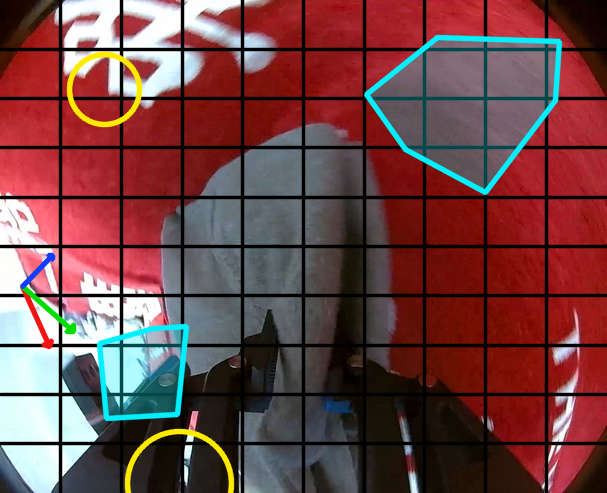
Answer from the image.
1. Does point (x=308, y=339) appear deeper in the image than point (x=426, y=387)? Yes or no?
Yes.
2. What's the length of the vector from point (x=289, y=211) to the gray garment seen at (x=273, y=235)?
1.8 cm.
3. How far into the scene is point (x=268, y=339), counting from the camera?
9.1 cm.
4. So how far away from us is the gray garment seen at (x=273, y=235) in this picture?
13.1 cm.
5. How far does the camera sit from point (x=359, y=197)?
12.1 cm.
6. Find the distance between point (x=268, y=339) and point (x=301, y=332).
1.4 cm.
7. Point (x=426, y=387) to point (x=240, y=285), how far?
12.7 cm.
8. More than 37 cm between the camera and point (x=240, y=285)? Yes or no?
No.
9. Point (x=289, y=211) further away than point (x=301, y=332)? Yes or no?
Yes.
